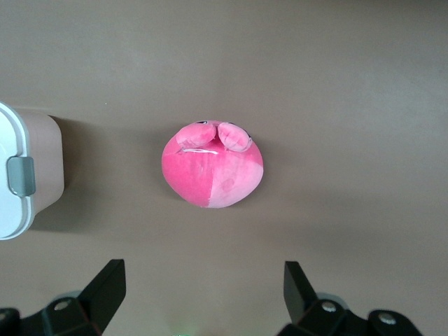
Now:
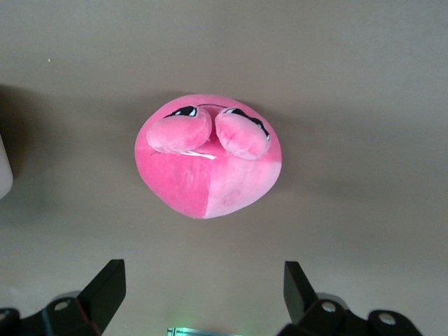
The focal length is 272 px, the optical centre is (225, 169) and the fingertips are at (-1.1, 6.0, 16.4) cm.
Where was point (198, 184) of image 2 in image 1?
[206, 173]
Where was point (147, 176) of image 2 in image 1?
[170, 174]
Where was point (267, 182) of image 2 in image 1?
[253, 178]
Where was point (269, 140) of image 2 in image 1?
[251, 140]
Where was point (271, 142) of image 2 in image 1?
[253, 143]
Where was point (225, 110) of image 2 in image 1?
[224, 123]
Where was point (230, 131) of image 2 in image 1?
[227, 131]
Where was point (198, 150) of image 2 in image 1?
[207, 148]
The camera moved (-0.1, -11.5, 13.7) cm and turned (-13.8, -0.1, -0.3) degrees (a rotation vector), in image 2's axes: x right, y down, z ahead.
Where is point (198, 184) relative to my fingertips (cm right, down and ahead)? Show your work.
Match in image 1: (206, 173)
Lens distortion: small
Without the rotation = (206, 173) rotated by (13.8, 0.1, 0.3) degrees = (206, 106)
Disparity in y = 106 - 184 = -78 px
Pixels from centre = 106 - 169 = -63 px
Depth = (focal length * move down - pixels from centre * move ahead) / disparity = (272 * (-11.5) - (-63) * 13.7) / (-78) = (-3128 - (-863.1)) / (-78) = -2264.9 / (-78) = 29.0 cm
Right of the camera = (x - centre x) * depth / focal length = (198 - 225) * 29.0 / 272 = -2.9 cm
Down from the camera = (y - centre y) * depth / focal length = (184 - 169) * 29.0 / 272 = 1.6 cm
Offset = (right, down, depth) - fingertips = (-2.9, 1.6, 29.0) - (-1.1, 6.0, 16.4) = (-1.8, -4.4, 12.6) cm
Between the fingers? no
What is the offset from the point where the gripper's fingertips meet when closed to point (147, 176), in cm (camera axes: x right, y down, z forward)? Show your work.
Match in image 1: (170, 174)
Lens distortion: small
Without the rotation = (170, 174) rotated by (13.8, 0.1, 0.3) degrees = (169, 107)
Disparity in y = 107 - 176 = -69 px
Pixels from centre = 107 - 169 = -62 px
Depth = (focal length * move down - pixels from centre * move ahead) / disparity = (272 * (-11.5) - (-62) * 13.7) / (-69) = (-3128 - (-849.4)) / (-69) = -2278.6 / (-69) = 33.0 cm
Right of the camera = (x - centre x) * depth / focal length = (147 - 225) * 33.0 / 272 = -9.5 cm
Down from the camera = (y - centre y) * depth / focal length = (176 - 169) * 33.0 / 272 = 0.8 cm
Offset = (right, down, depth) - fingertips = (-9.5, 0.8, 33.0) - (-1.1, 6.0, 16.4) = (-8.4, -5.2, 16.6) cm
Between the fingers? no
